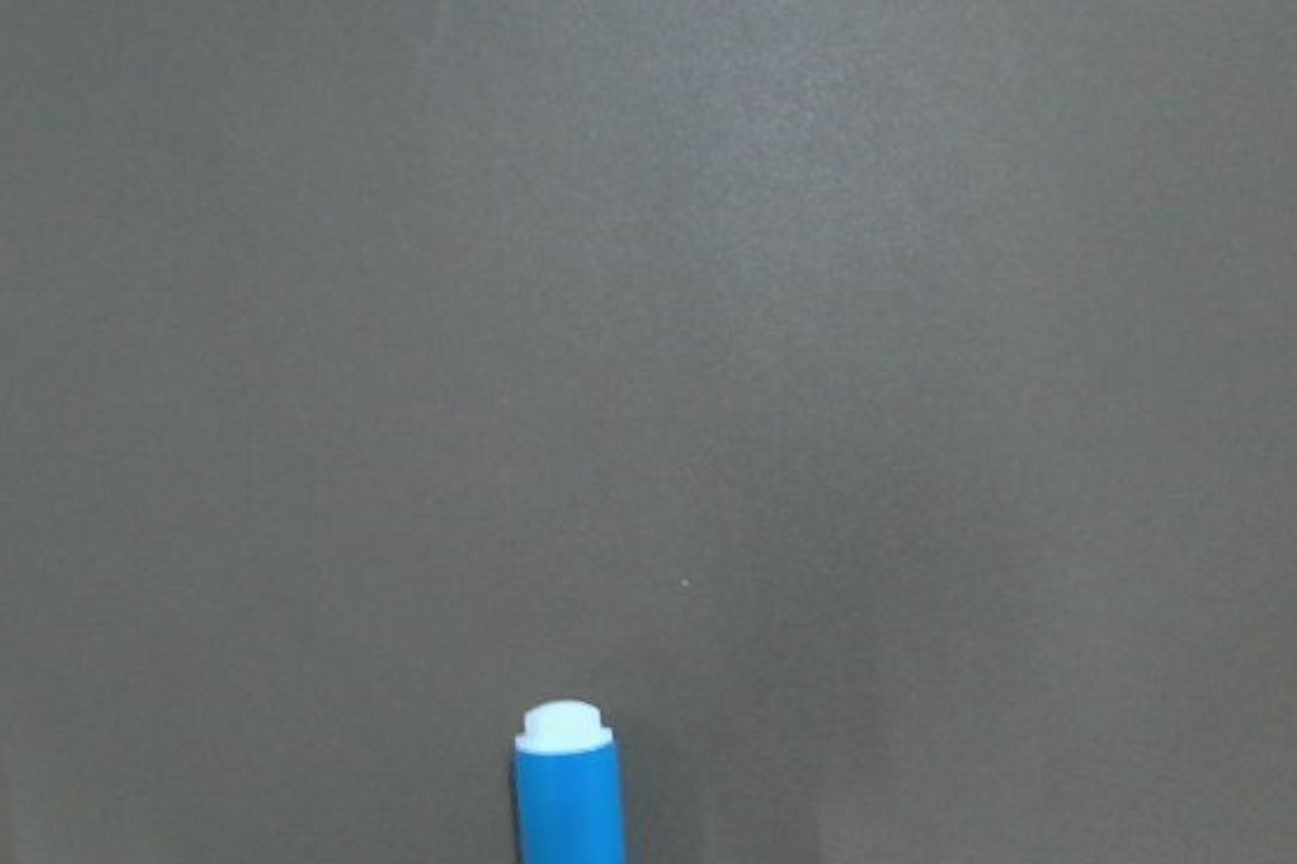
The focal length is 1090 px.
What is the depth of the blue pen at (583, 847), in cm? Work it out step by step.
Actual size ≈ 1.5 cm
Opposite edges: (523, 852), (621, 844)
Size in pixels = √((621 − 523)² + (852 − 844)²) = 98 px
Distance from the camera = focal length × actual size ÷ size in pixels = 1090 × 1.5 ÷ 98 = 16.7 cm
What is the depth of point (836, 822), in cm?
17.5
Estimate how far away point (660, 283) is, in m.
0.187
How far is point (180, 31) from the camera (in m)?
0.197
